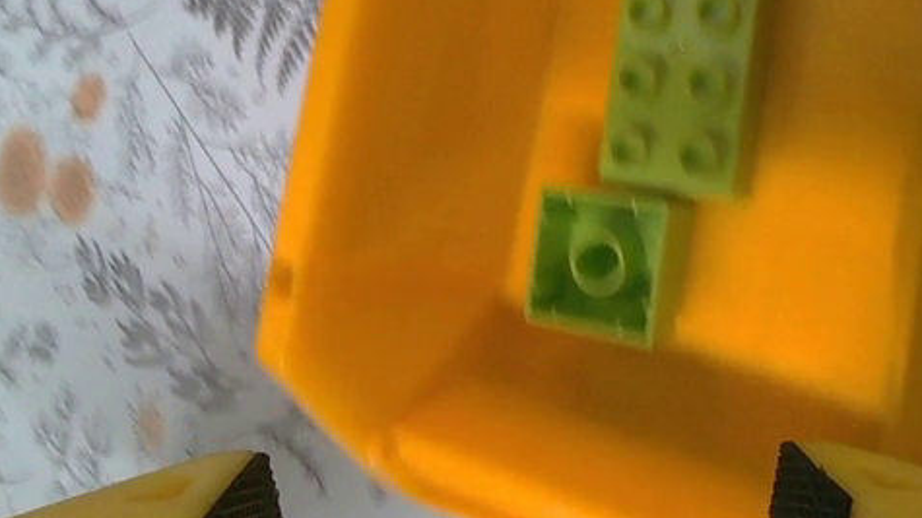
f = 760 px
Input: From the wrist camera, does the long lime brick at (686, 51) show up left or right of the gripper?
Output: right
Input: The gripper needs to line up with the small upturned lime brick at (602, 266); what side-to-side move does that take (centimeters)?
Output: 2.0 cm right
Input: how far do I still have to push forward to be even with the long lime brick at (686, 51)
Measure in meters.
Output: 0.097 m
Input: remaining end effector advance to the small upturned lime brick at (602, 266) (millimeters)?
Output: 83 mm
